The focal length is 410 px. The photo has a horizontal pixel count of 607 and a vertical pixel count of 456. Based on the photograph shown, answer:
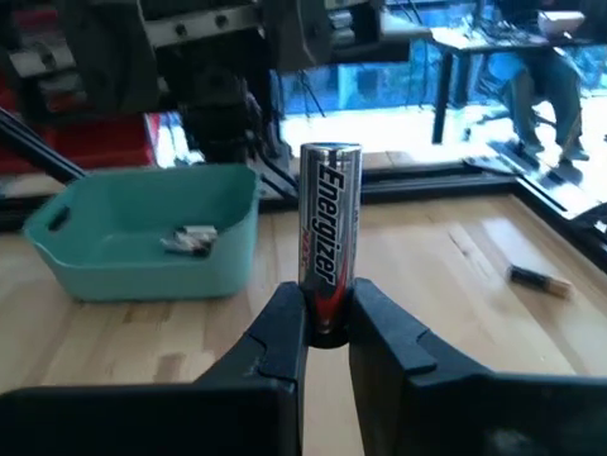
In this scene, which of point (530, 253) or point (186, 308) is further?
point (530, 253)

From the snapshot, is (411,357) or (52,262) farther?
(52,262)

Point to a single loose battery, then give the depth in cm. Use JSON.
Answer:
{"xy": [538, 279], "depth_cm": 37.4}

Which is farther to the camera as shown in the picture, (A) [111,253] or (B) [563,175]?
(B) [563,175]

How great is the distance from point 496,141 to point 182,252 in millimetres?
2870

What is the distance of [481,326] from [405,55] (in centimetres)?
69.5

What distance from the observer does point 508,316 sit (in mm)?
350

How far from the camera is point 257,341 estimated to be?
0.071m

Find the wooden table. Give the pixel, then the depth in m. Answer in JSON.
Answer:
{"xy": [417, 279], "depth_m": 0.396}

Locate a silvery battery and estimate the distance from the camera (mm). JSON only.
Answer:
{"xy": [328, 245], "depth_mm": 95}

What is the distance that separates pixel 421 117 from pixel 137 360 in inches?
129.32

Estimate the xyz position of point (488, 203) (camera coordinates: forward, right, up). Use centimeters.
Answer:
(51.5, 22.8, 3.0)

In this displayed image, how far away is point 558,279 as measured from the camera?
1.214 feet

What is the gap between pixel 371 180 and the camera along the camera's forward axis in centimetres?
55.4

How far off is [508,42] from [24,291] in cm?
224.7

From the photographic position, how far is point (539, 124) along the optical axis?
8.566 feet

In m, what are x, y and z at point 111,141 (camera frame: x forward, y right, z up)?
(1.803, -0.866, 0.391)

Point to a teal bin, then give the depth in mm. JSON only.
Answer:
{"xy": [146, 234], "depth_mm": 470}

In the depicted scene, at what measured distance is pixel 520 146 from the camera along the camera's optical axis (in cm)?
259.7

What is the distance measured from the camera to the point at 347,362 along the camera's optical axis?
0.314 metres

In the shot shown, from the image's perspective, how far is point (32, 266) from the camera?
0.432 metres
